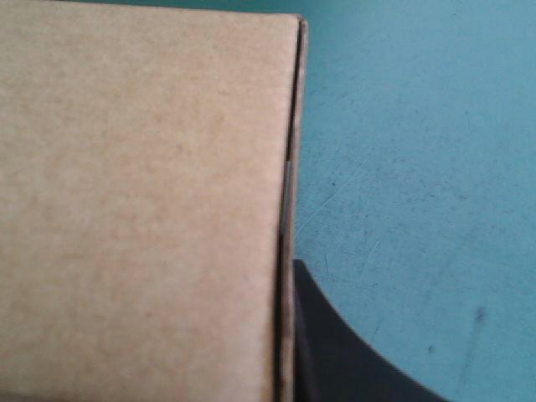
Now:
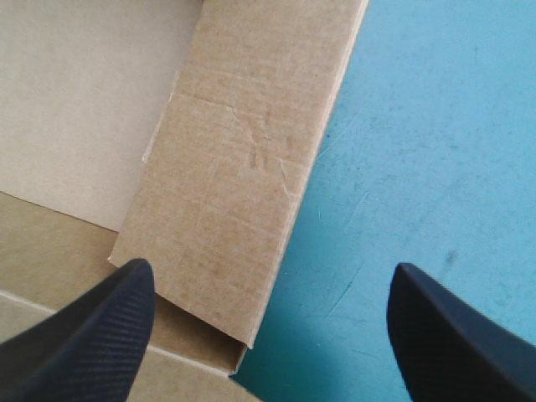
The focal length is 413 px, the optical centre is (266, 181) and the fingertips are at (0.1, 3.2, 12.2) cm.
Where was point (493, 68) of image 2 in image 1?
[486, 129]
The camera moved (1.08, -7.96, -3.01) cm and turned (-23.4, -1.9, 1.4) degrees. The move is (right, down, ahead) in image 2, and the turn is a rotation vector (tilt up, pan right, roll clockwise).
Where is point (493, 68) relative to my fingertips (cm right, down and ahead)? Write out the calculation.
In image 1: (486, 129)
Lens distortion: small
Corrected for the turn = (486, 129) rotated by (23.4, 1.9, -1.4) degrees = (537, -73)
Parallax in y = -73 - 68 = -141 px
Pixels from centre = -73 - 181 = -254 px
Depth = (focal length × move down - pixels from centre × move ahead) / parallax = (413 × (-7.96) - (-254) × (-3.01)) / (-141) = (-3287.48 - 764.54) / (-141) = -4052.02 / (-141) = 28.7 cm
Right of the camera ≈ 15.5 cm
Down from the camera ≈ -7.8 cm
Offset = (right, down, depth) - fingertips = (15.5, -7.8, 28.7) - (0.1, 3.2, 12.2) = (15.4, -11.0, 16.5) cm
Between the fingers? no
